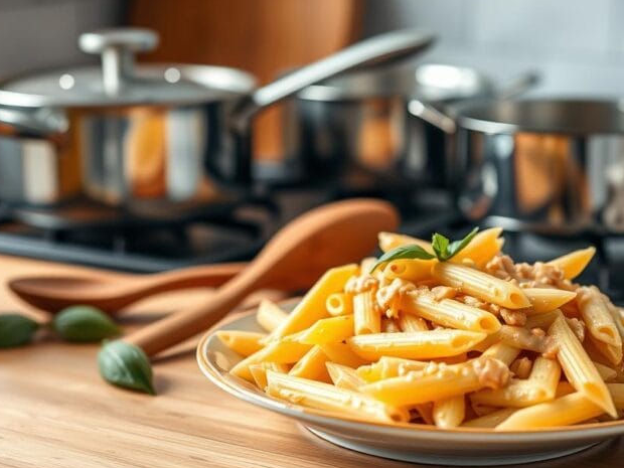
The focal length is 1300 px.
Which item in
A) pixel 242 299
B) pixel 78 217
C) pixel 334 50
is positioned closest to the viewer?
pixel 242 299

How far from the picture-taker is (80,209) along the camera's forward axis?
4.54 feet

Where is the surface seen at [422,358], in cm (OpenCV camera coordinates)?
(7, 8, 87)

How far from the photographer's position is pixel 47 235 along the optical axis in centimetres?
147

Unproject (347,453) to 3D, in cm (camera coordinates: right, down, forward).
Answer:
(2, 15, 88)

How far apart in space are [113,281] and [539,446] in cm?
55

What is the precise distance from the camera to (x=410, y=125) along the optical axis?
156 centimetres

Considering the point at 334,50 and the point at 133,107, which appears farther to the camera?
the point at 334,50

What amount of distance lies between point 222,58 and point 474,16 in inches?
16.1

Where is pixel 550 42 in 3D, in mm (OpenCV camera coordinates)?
(363, -292, 1992)

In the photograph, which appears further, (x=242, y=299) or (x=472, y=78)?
(x=472, y=78)

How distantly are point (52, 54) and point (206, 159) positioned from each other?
725 millimetres

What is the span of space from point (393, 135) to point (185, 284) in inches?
17.0

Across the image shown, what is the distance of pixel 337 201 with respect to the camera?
1591 mm

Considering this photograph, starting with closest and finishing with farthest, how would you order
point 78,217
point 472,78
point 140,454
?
point 140,454
point 78,217
point 472,78

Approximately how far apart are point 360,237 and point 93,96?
0.35 meters

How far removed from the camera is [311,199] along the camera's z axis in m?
1.67

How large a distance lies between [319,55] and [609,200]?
2.69ft

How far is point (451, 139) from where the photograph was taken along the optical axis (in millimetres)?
1553

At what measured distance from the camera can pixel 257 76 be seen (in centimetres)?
207

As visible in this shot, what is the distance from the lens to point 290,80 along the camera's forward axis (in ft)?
4.61

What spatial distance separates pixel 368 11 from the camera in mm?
2107

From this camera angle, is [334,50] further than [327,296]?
Yes
